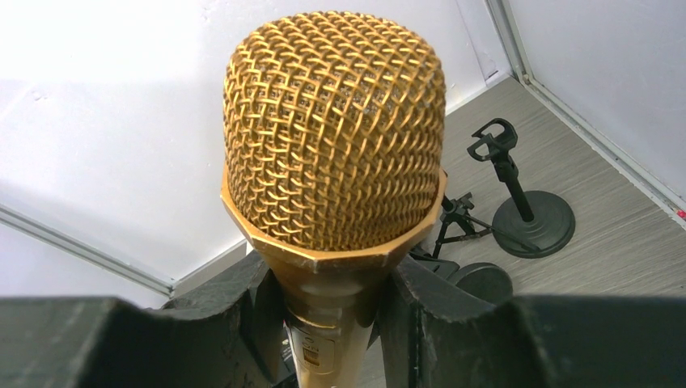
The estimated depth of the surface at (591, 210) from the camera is 49.2 cm.
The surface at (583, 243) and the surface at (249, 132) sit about 54.3 cm from each other.
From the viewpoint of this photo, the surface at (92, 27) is 63.0 cm away.
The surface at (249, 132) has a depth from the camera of 6.8 cm.
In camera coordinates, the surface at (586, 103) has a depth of 56.4 cm.
